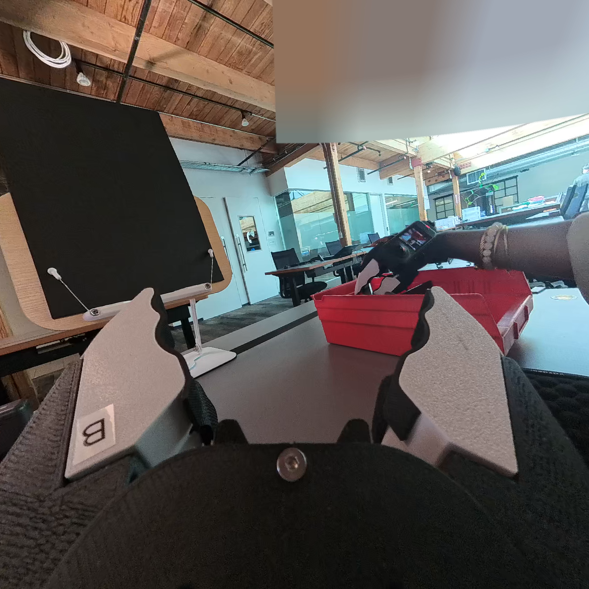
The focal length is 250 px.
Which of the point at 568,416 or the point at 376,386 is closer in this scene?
the point at 568,416

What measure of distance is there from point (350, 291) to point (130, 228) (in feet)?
1.508

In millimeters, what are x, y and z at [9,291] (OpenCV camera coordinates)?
(-4488, -41, 3890)

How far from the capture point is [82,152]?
463 mm

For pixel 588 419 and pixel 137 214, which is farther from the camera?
pixel 137 214

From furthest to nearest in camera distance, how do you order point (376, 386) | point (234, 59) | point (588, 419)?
point (234, 59) → point (376, 386) → point (588, 419)

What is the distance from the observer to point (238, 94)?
3.389 metres

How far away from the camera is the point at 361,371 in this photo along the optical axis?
36.4 cm

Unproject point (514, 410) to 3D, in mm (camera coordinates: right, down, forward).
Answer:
(56, 29, 63)

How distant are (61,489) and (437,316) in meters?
0.115

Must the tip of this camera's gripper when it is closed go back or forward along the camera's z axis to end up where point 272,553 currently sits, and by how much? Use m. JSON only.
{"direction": "back", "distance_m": 0.105}

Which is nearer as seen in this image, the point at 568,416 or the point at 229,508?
the point at 229,508

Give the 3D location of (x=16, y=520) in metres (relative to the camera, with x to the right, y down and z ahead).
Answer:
(-0.051, 0.042, 0.045)

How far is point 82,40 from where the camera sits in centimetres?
223.6

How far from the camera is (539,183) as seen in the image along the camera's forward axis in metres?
4.906

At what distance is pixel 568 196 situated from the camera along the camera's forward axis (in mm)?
2269

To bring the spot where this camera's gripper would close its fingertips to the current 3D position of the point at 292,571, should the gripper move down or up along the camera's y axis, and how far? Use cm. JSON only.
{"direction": "down", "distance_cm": 5.2}

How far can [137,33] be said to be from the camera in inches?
83.52

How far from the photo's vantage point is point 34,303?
14.47 inches

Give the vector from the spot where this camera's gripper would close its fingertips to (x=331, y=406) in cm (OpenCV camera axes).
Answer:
(4.5, 14.5, 15.4)

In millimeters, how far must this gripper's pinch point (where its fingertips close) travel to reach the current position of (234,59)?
4322

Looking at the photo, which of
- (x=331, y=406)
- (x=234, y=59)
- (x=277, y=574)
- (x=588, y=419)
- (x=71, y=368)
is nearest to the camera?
(x=277, y=574)

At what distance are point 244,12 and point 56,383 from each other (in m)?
3.951

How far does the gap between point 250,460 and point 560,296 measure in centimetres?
70.8

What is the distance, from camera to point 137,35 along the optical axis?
2138mm

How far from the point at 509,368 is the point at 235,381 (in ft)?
1.318

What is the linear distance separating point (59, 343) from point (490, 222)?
3671mm
